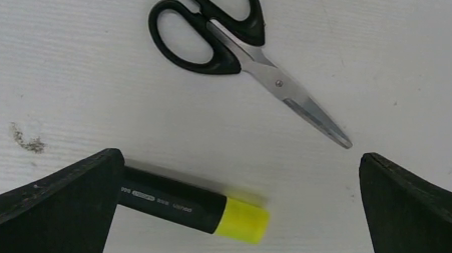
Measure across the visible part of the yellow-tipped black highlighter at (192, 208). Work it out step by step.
True span ~ 2.6 cm
Opposite edges: (187, 225), (199, 187)
Span in pixels = sqrt((199 - 187)**2 + (225 - 187)**2) = 40 px
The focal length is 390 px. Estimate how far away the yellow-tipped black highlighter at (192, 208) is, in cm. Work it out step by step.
Depth = focal length * true span / span in pixels = 390 * 2.6 / 40 = 25.4 cm
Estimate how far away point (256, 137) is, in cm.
25.8
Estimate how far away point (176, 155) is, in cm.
25.1
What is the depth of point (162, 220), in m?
0.261
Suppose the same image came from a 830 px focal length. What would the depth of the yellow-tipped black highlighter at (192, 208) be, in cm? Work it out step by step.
Depth = focal length * true span / span in pixels = 830 * 2.6 / 40 = 54.0 cm
